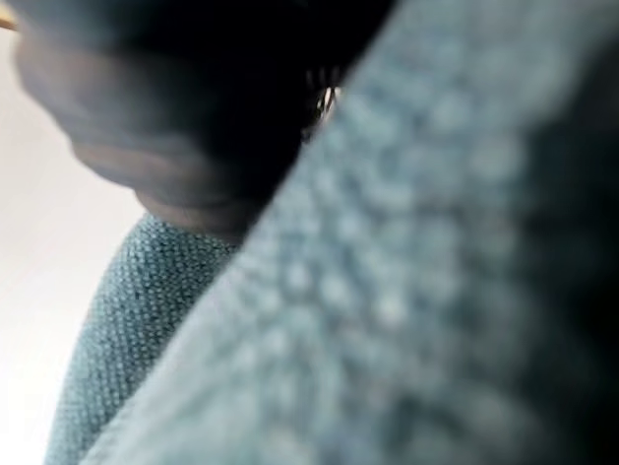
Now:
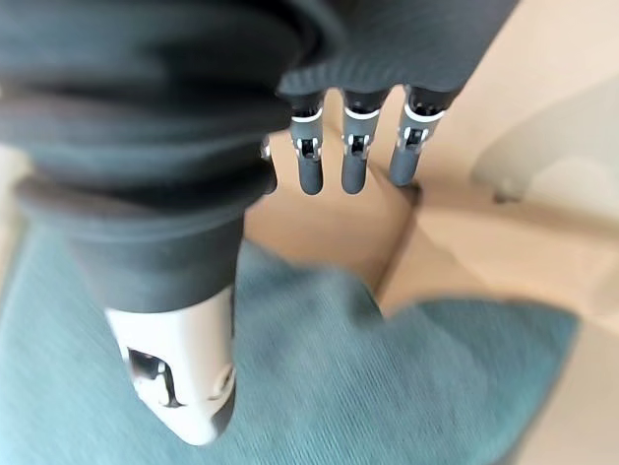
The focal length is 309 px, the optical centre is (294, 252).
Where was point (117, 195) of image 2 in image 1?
moved
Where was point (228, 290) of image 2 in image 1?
moved
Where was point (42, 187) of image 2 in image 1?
moved
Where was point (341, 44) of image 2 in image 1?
moved
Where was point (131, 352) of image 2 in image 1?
moved
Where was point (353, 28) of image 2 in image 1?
moved
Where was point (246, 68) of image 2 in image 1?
on the gripper
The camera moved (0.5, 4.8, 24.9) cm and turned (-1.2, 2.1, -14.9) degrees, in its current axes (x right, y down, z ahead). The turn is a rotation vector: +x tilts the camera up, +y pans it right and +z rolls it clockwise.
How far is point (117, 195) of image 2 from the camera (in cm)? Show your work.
Same point in image 1: it moved, so can't triangulate
Depth by eye ≈ 4.4 cm
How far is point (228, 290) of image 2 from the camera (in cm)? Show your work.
Same point in image 1: it moved, so can't triangulate
Depth by eye ≈ 5.4 cm
